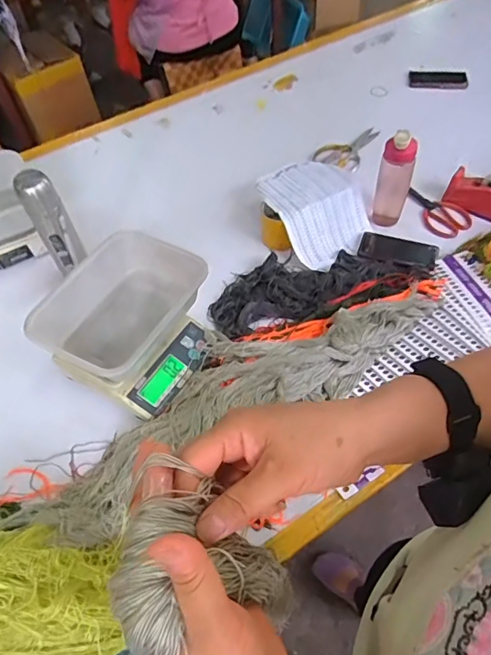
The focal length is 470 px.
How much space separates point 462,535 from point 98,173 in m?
1.419

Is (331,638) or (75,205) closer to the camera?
(331,638)

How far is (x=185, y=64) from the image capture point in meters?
2.396

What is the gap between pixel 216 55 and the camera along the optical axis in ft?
7.917

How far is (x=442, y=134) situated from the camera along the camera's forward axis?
1.520m

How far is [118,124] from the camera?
146.0 centimetres

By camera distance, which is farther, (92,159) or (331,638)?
(92,159)

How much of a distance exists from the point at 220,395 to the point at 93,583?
33.0 centimetres

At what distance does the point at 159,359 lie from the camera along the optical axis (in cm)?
84.9

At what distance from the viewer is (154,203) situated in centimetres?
155.4

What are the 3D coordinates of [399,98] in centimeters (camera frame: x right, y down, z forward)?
(48.3, -69.0, 155.3)

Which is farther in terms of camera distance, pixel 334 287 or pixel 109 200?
pixel 109 200

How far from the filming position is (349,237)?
3.588 feet

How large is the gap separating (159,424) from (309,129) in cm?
134.0

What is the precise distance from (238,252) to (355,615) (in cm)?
120.6

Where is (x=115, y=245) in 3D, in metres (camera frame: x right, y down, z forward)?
(-0.226, -0.136, 0.882)

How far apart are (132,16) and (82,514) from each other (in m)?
2.295

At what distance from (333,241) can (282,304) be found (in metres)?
0.221

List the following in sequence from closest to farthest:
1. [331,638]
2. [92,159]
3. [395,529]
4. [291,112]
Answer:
[331,638] < [395,529] < [92,159] < [291,112]

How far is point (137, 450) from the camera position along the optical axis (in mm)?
737

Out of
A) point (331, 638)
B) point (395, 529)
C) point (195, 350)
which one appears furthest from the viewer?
point (395, 529)

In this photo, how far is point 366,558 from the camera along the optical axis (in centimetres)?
121.3

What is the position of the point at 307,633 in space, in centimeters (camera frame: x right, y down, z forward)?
(16.1, 81.1, 110.9)
